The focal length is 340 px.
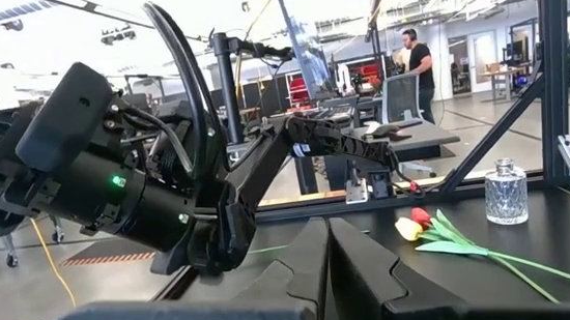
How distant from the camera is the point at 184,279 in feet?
1.910

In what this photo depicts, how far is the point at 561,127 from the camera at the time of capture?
651mm

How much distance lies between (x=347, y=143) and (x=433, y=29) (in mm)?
4950

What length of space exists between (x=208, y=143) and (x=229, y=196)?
0.183 ft

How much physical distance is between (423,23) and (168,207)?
17.430 ft

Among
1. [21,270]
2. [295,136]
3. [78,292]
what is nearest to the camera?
[295,136]

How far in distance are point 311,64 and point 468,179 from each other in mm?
722

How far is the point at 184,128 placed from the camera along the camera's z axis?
0.313 meters

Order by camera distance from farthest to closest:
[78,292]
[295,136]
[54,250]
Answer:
1. [54,250]
2. [78,292]
3. [295,136]

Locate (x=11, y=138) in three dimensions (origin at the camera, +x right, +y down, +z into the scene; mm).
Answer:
(-172, -14, 216)

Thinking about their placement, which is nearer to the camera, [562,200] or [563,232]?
[563,232]

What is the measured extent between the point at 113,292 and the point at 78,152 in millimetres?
2598

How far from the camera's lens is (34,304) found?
2.412 m

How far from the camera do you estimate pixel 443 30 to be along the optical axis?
4.761 m

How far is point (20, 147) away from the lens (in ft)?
0.612

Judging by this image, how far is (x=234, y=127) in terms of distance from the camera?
1.246 meters

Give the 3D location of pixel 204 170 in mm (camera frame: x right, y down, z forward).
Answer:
(-75, 10, 315)

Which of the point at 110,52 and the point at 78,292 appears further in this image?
the point at 110,52

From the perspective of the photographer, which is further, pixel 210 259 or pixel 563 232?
pixel 563 232

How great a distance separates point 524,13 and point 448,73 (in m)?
1.241

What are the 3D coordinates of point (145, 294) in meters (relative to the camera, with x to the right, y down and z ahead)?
(-0.940, 0.910, 2.255)

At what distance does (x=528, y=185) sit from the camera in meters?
0.681

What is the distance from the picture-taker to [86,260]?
10.002 feet
